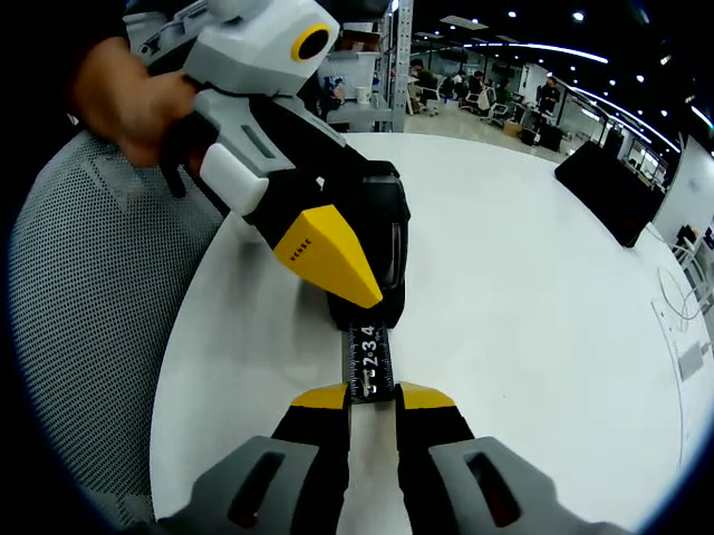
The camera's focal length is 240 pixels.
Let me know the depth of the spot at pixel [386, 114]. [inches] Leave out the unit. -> 30.3
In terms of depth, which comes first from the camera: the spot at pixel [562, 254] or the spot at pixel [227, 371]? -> spot at pixel [227, 371]
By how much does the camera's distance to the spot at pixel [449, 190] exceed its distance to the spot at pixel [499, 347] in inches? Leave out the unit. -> 5.0
